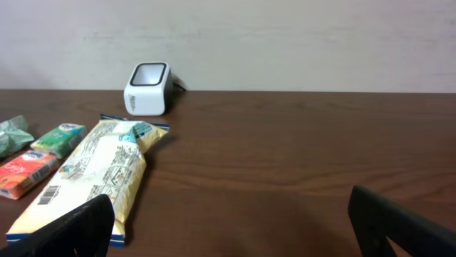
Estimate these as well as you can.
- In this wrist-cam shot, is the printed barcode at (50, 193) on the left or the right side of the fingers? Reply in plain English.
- For the printed barcode at (50, 193), it's left.
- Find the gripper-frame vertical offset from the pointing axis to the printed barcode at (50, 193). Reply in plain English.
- It's 11.9 cm down.
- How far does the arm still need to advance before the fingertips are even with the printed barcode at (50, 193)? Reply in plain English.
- Close to 14.7 cm.
